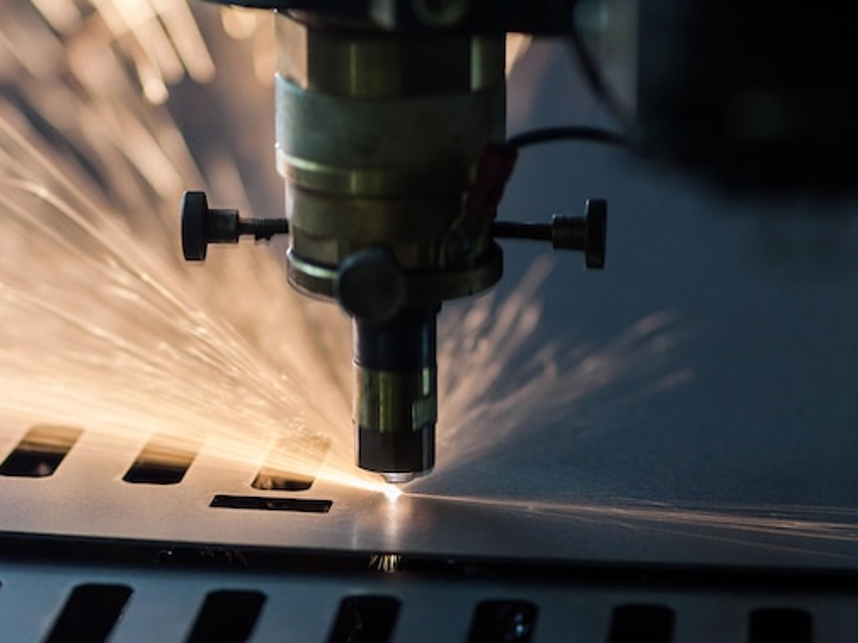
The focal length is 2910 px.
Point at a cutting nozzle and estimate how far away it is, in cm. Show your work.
Pixel: (395, 395)
Edge pixels: (394, 482), (402, 310)
Size in the image = sqrt((402 - 394)^2 + (482 - 310)^2) = 172 px
True size ≈ 4.3 cm
Distance = focal length * true size / size in the image = 2910 * 4.3 / 172 = 72.8 cm
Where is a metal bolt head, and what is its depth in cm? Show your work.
Pixel: (194, 225)
Edge pixels: (194, 193), (194, 259)
Size in the image = 259 - 193 = 66 px
True size ≈ 1.7 cm
Distance = focal length * true size / size in the image = 2910 * 1.7 / 66 = 75.0 cm
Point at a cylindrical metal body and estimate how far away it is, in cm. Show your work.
Pixel: (388, 203)
Edge pixels: (375, 26), (399, 478)
Size in the image = sqrt((399 - 375)^2 + (478 - 26)^2) = 453 px
True size ≈ 10.7 cm
Distance = focal length * true size / size in the image = 2910 * 10.7 / 453 = 68.7 cm
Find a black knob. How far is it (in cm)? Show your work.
Pixel: (218, 227)
Edge pixels: (181, 225), (286, 228)
Size in the image = sqrt((286 - 181)^2 + (228 - 225)^2) = 105 px
True size ≈ 2.6 cm
Distance = focal length * true size / size in the image = 2910 * 2.6 / 105 = 72.1 cm
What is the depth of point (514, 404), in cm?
83.4
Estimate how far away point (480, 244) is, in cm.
70.4
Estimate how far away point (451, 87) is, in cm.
67.8
